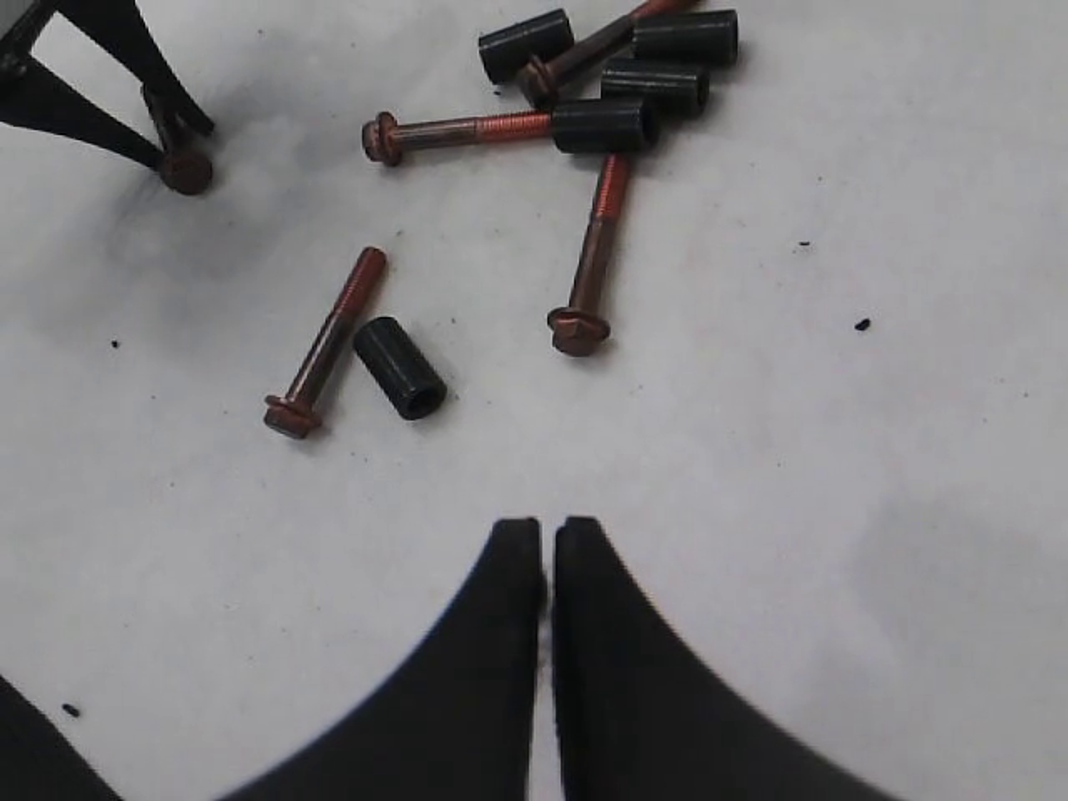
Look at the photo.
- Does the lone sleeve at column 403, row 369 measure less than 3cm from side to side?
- Yes
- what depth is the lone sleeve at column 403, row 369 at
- 26cm
